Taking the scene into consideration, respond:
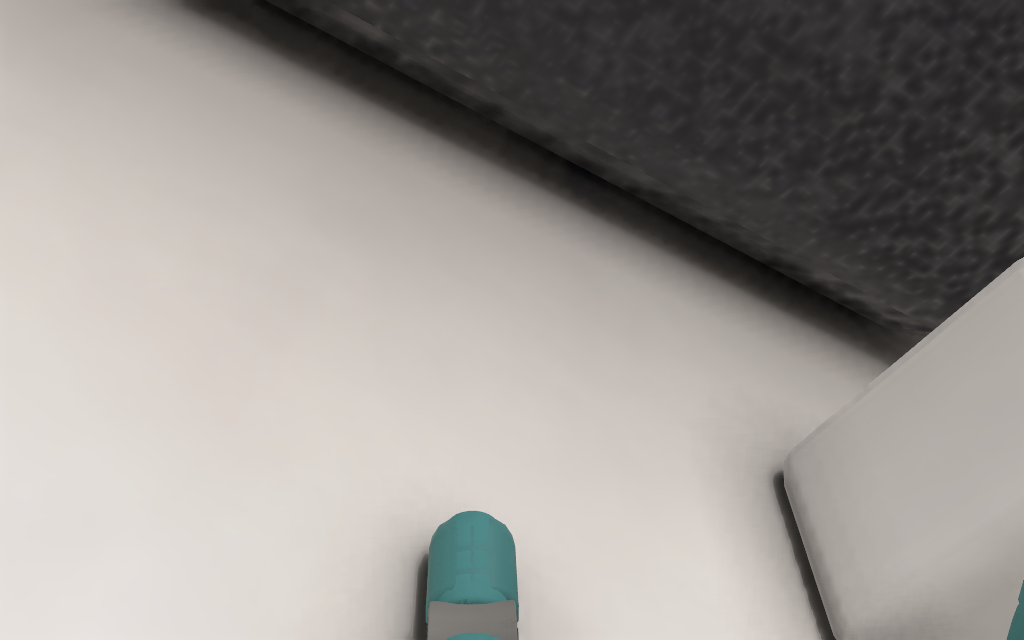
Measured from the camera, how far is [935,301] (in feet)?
1.511

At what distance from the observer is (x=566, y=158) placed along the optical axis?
1.401 ft

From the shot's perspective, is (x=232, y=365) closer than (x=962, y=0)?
Yes

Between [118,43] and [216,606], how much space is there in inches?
8.18

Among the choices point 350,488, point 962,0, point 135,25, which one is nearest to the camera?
point 350,488

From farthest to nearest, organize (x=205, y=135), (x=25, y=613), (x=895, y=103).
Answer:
(x=895, y=103)
(x=205, y=135)
(x=25, y=613)

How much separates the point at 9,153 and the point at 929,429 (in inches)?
11.25

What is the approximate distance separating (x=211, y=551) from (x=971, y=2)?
336 millimetres

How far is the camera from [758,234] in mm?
434

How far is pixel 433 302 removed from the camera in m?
0.310

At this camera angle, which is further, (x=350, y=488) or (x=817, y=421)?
(x=817, y=421)

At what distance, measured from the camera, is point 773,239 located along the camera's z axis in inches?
17.15

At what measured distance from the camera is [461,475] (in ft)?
0.857

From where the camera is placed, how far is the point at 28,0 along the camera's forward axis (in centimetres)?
30.1

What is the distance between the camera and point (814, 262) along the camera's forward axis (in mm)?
446

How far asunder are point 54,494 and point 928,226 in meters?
0.380

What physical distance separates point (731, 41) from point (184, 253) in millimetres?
225

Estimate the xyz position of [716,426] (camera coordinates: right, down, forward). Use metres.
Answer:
(0.079, 0.041, 0.355)

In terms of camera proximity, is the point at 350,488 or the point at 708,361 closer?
the point at 350,488

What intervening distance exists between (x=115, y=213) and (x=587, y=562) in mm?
167

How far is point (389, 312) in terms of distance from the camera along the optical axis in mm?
293

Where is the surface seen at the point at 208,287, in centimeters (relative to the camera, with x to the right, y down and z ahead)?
(-8.6, -0.9, 25.7)

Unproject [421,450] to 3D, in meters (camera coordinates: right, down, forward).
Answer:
(-0.026, 0.037, 0.259)
